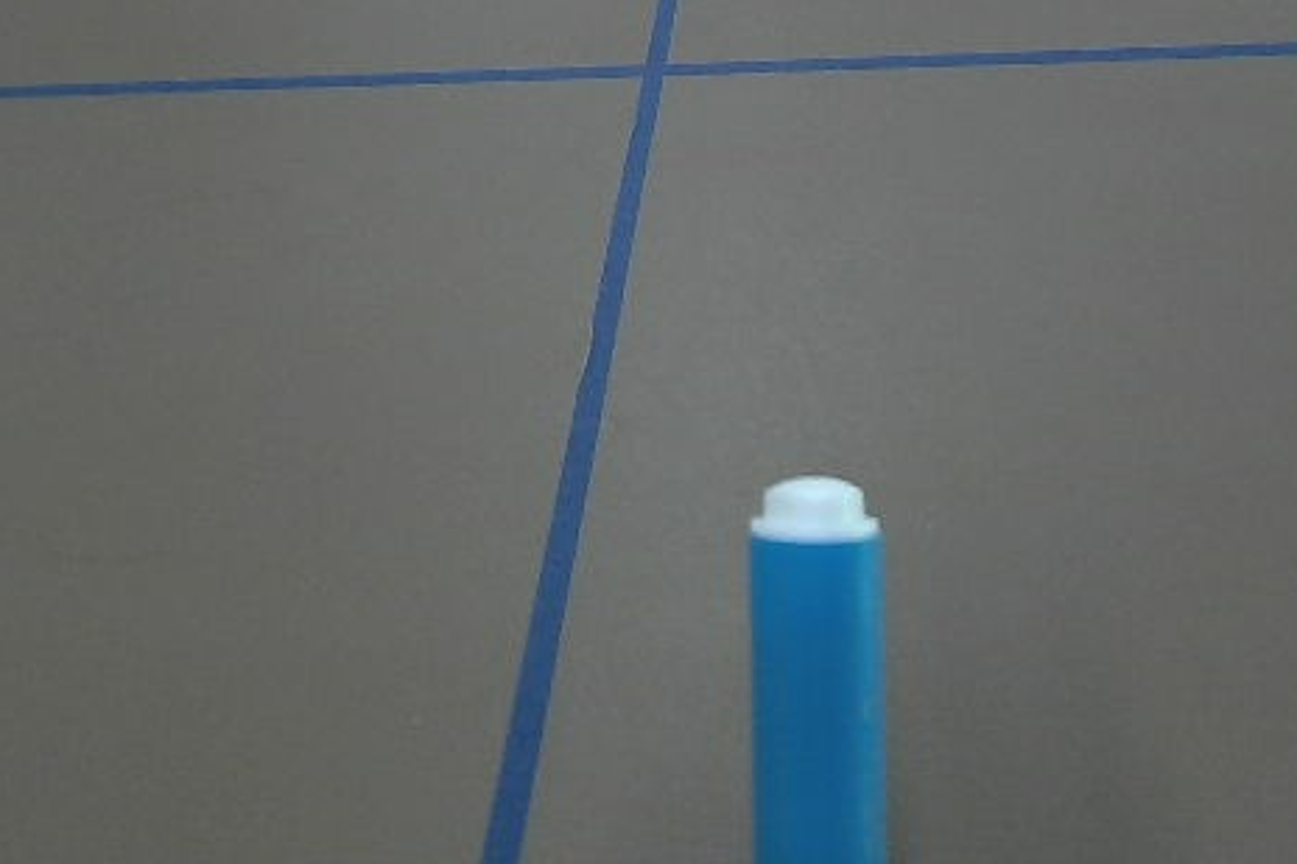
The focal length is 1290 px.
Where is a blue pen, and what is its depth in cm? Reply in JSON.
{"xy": [814, 541], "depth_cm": 17.2}
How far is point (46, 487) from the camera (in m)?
0.427
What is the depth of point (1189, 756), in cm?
34.2
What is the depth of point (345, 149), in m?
0.567
